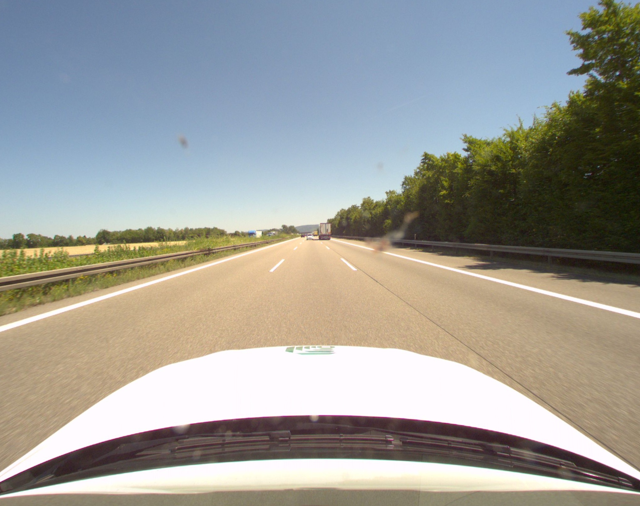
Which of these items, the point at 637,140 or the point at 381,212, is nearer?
the point at 637,140

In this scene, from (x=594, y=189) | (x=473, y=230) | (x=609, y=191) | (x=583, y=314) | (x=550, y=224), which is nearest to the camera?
(x=583, y=314)

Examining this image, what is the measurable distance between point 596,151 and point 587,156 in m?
0.66

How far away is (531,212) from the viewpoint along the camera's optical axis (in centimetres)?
1627

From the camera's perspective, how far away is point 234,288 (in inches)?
344

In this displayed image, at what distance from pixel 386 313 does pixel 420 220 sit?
1068 inches

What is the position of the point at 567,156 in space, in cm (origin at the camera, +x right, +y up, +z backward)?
(1024, 400, -1291)

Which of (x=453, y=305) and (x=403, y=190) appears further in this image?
(x=403, y=190)

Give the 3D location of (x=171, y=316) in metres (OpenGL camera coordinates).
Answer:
(-2.86, -1.19, -5.81)

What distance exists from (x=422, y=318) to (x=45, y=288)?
907 cm

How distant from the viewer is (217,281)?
10192 millimetres

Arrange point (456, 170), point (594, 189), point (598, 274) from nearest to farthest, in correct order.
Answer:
point (598, 274) → point (594, 189) → point (456, 170)

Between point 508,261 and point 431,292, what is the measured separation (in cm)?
1011

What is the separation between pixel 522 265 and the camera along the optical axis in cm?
1354

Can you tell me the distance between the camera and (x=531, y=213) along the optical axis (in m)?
16.4

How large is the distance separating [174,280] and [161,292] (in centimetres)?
227

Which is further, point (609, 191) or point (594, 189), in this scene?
point (594, 189)

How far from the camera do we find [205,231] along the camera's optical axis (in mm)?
23687

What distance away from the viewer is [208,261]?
17.9 metres

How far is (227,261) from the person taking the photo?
18138 mm

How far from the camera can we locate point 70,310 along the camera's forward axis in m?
6.31

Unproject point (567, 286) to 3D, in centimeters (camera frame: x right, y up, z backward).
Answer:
(653, -84, -848)

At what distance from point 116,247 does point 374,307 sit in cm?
1170
